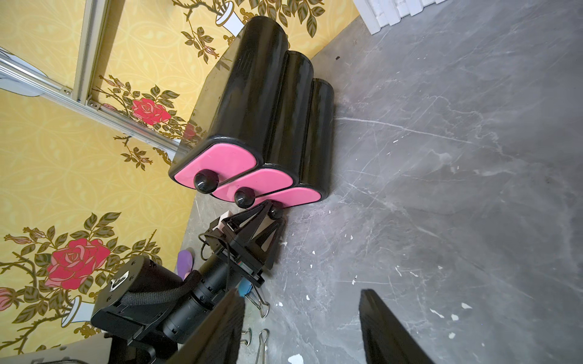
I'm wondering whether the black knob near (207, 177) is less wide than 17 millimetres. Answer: Nope.
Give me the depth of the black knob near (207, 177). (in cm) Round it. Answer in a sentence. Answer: The depth of the black knob near (207, 177) is 26 centimetres.
